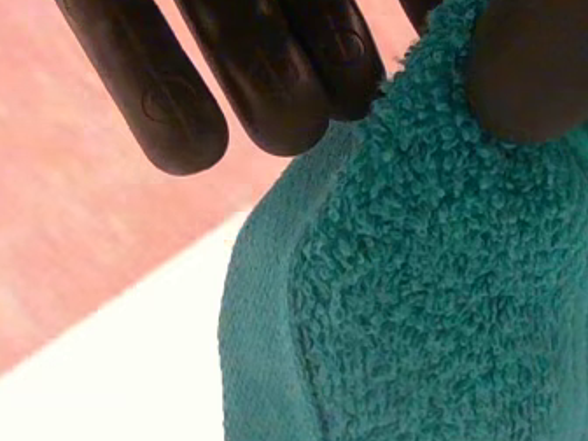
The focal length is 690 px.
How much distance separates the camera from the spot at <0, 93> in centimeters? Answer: 66.5 centimeters
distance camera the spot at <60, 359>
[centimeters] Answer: 70.4 centimeters
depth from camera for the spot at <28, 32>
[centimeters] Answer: 65.6 centimeters
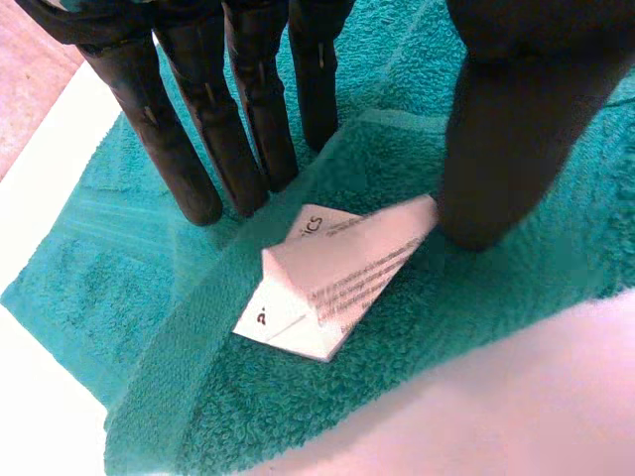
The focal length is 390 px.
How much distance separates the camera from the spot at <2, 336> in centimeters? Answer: 27.8 centimeters
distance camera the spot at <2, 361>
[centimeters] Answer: 26.3 centimeters
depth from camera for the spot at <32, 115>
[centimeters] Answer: 50.1 centimeters
